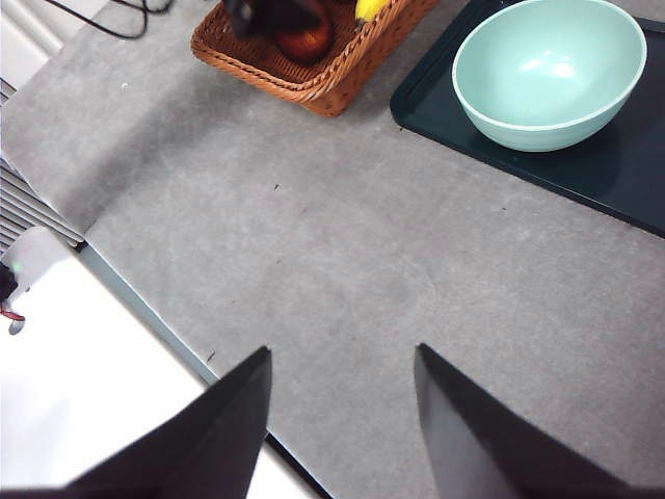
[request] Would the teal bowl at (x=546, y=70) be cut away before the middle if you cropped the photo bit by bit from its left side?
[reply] no
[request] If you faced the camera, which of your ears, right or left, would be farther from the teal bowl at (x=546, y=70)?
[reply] right
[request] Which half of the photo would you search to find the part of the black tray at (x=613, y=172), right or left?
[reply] right
